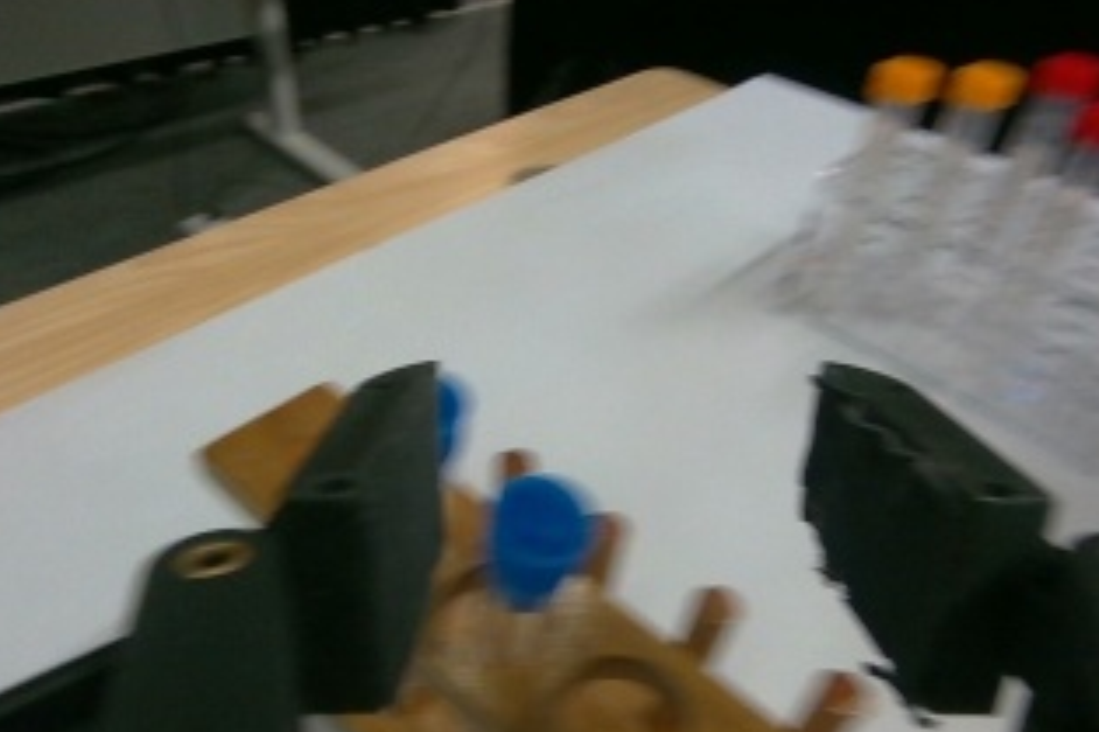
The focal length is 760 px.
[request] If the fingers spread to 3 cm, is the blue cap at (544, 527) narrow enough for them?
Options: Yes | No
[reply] Yes
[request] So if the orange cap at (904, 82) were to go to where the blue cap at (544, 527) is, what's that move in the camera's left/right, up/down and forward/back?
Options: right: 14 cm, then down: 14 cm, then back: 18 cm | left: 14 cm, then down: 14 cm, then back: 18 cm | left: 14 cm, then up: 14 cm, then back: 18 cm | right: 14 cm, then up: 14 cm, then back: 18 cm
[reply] left: 14 cm, then down: 14 cm, then back: 18 cm
